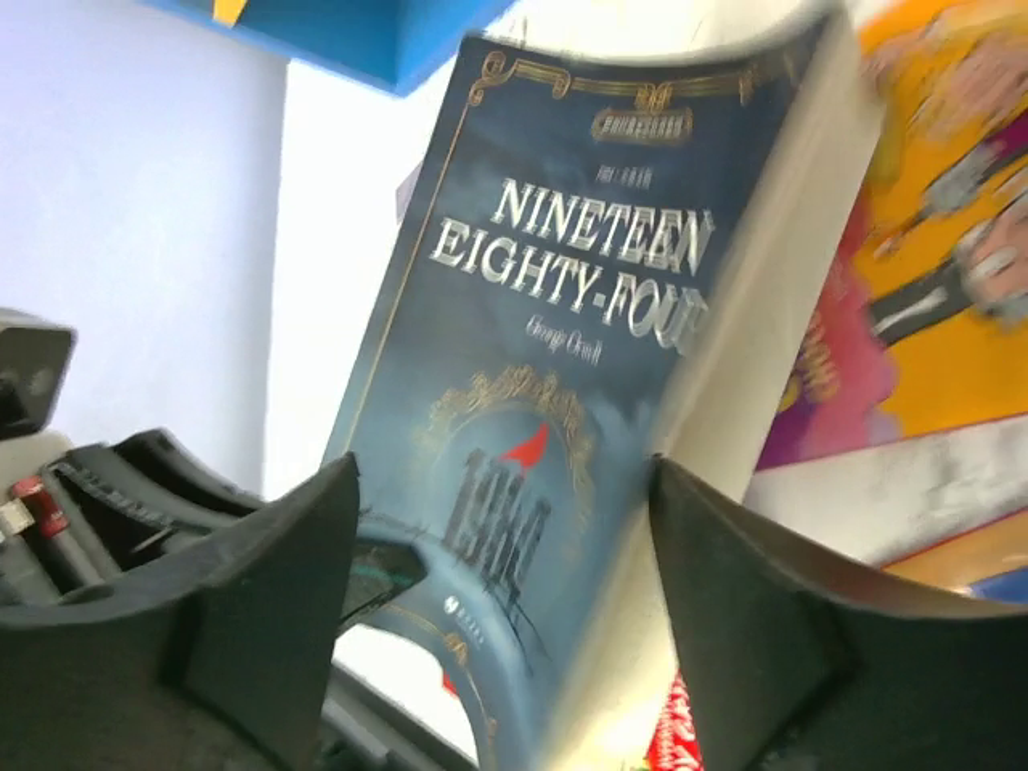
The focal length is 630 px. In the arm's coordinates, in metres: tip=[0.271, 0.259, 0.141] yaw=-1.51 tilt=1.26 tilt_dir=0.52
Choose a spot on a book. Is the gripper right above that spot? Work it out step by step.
Book: pixel (619, 236)
Going straight down, the gripper lands at: (589, 475)
Offset right in the image ≈ 0.012 m
Offset up in the image ≈ 0.062 m
Image right, in the arm's axes = (cos(yaw), sin(yaw)) = (cos(-1.51), sin(-1.51)) = (0.061, -0.998)
Image up, in the arm's axes = (-sin(yaw), cos(yaw)) = (0.998, 0.061)
Move = offset right * image right + offset up * image up = 0.012 * (0.061, -0.998) + 0.062 * (0.998, 0.061) = (0.063, -0.008) m
Goal = tip + move = (0.271, 0.259) + (0.063, -0.008) = (0.334, 0.251) m
Length of the move = sqrt(0.063^2 + (-0.008)^2) = 0.064 m
Lined up (within 0.02 m)? 0.064 >= 0.02, so no
